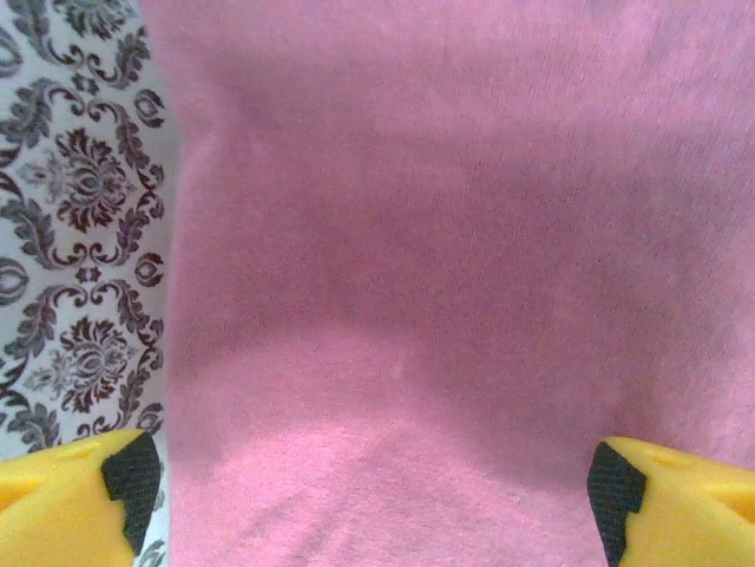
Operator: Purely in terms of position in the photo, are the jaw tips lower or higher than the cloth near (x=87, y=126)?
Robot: Lower.
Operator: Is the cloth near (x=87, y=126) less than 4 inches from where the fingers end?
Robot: No.
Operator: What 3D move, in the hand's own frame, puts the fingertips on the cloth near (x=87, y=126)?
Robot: Left: 3.6 inches, up: 2.1 inches and forward: 3.3 inches.
